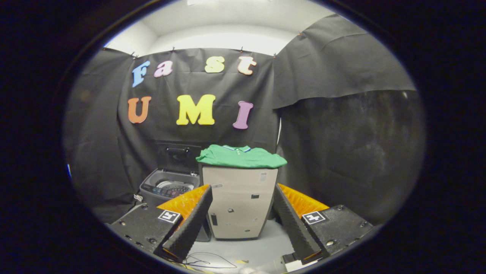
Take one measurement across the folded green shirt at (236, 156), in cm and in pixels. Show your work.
Physical size ≈ 41.7 cm
Edge pixels: (199, 154), (285, 159)
Size in the image = √((285 − 199)² + (159 − 154)²) = 86 px
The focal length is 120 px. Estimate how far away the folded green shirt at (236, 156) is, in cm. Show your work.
Distance = focal length × physical size / size in the image = 120 × 41.7 / 86 = 58.2 cm
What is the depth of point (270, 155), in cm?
63.5
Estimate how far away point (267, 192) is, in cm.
56.6
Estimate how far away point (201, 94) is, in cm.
101.6
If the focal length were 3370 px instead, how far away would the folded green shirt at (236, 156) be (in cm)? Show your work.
Distance = focal length × physical size / size in the image = 3370 × 41.7 / 86 = 1634.1 cm
